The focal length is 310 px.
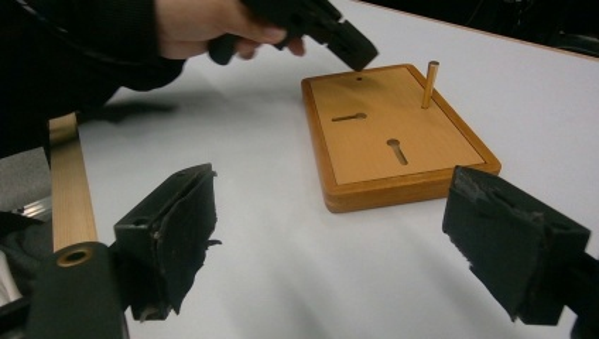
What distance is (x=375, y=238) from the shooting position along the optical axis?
0.655 feet

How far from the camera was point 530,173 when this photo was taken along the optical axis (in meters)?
0.23

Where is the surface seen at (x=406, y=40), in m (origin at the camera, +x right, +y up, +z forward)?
(0.151, 0.182, 0.427)

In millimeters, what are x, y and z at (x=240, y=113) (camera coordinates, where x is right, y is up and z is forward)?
(-62, 61, 329)

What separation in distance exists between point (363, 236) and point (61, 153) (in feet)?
1.02

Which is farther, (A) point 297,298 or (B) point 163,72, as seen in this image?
(B) point 163,72

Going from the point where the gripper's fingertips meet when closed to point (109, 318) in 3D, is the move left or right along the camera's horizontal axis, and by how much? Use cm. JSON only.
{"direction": "left", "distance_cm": 3.9}

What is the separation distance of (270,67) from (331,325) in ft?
1.09

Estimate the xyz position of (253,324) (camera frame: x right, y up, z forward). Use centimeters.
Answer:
(-2.5, -8.5, 16.8)

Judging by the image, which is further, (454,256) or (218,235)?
(218,235)

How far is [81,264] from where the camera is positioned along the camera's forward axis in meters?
0.06

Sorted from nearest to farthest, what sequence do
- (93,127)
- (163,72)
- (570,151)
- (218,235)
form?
(218,235) < (570,151) < (163,72) < (93,127)

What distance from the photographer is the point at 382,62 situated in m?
0.38

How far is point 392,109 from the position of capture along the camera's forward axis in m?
0.27

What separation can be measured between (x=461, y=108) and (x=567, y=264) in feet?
0.86

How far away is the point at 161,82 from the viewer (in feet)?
0.99

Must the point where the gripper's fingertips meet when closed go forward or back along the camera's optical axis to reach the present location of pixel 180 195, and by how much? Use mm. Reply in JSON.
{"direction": "back", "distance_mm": 36}

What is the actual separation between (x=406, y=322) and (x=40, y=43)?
1.121 ft

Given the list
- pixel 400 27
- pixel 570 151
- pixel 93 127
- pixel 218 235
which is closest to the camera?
pixel 218 235

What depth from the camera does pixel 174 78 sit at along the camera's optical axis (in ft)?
1.01

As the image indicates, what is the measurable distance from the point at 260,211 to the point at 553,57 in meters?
0.38

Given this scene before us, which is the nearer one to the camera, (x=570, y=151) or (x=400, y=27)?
(x=570, y=151)

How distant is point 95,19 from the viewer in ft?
0.80

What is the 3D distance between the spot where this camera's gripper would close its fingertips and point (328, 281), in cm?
9.0

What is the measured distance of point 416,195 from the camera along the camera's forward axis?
212 mm

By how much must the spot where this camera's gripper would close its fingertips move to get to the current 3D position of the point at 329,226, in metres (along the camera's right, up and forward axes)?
(0.013, -0.030, 0.097)

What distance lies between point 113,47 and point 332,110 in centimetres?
19.5
